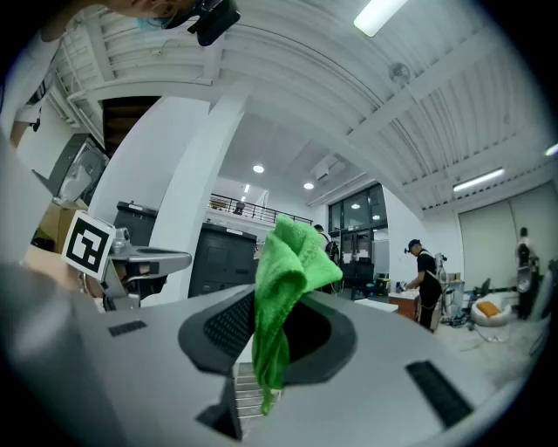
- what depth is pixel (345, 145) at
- 1.50 meters or so.
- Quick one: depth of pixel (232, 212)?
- 6.50 meters, roughly.
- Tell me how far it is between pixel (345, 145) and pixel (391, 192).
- Around 1.75 meters.
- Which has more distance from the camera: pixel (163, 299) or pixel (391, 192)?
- It would be pixel (391, 192).
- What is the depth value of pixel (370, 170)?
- Close to 1.83 meters.
